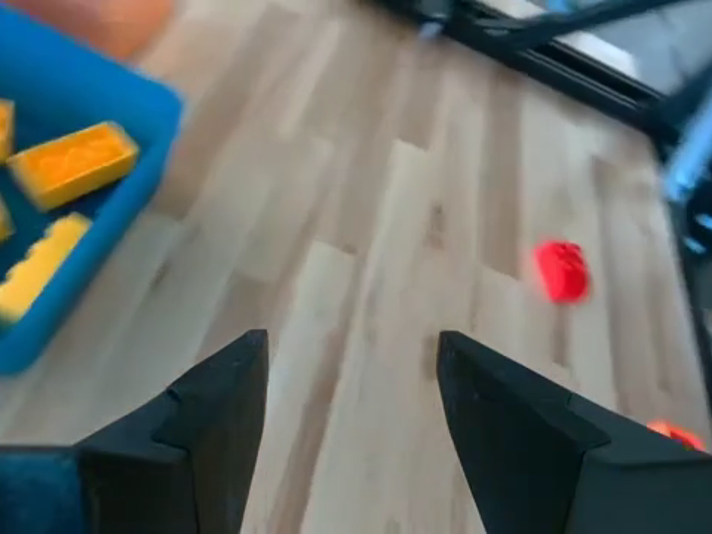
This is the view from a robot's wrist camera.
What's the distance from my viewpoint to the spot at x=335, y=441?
Measured from the camera, the spot at x=335, y=441 is 0.286m away.
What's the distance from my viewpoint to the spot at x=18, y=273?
Measured from the camera, the spot at x=18, y=273 is 0.233m away.
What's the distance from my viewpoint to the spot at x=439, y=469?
Measured from the camera, the spot at x=439, y=469 is 0.302m away.
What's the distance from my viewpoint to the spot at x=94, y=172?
Measured from the camera, the spot at x=94, y=172 is 0.285m away.
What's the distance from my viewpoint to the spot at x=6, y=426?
Measured from the camera, the spot at x=6, y=426 is 0.225m away.
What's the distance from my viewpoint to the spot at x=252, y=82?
Measured from the camera, the spot at x=252, y=82 is 0.410m away.
